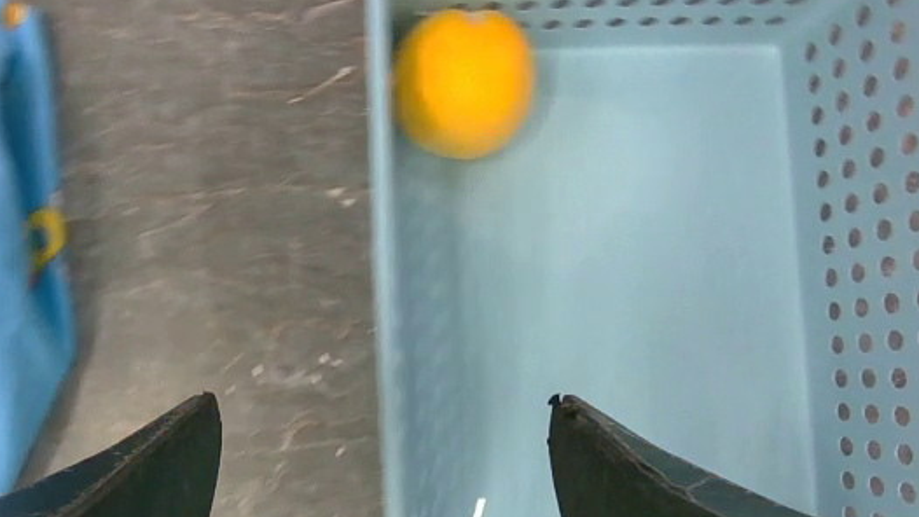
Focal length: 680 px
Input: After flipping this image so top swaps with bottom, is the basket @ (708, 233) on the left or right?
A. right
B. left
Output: A
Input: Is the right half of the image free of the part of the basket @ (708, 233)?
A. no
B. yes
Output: A
